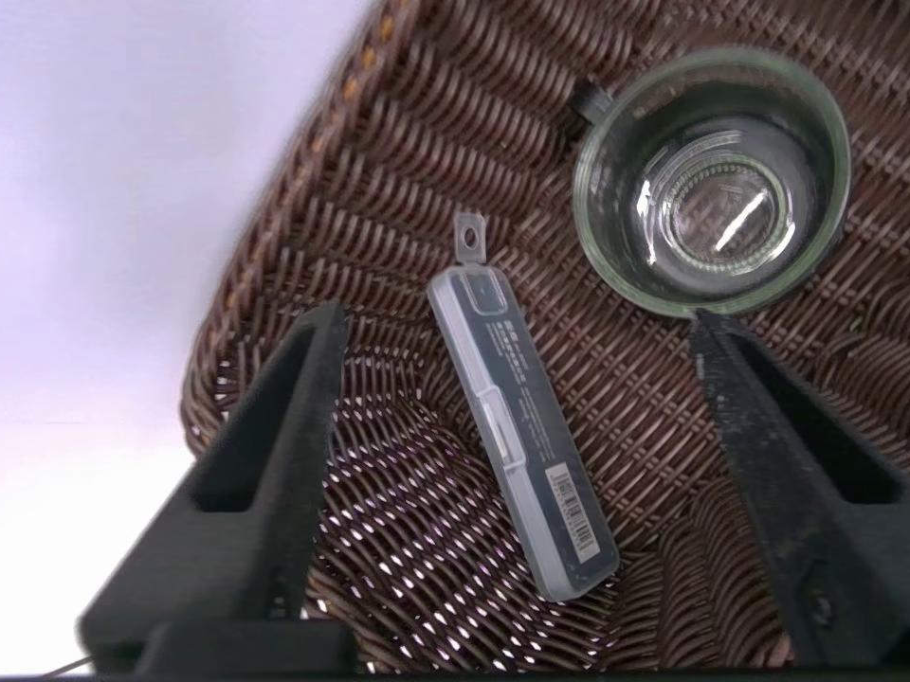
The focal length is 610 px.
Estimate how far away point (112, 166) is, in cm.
18.0
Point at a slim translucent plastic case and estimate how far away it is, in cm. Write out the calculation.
Pixel: (518, 417)
Edges: (455, 265), (587, 592)
Apparent size = √((587 − 455)² + (592 − 265)²) = 353 px
Physical size ≈ 13.0 cm
Distance = focal length × physical size ÷ apparent size = 610 × 13.0 ÷ 353 = 22.5 cm
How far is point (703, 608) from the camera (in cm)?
16.8
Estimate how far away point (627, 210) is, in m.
0.211
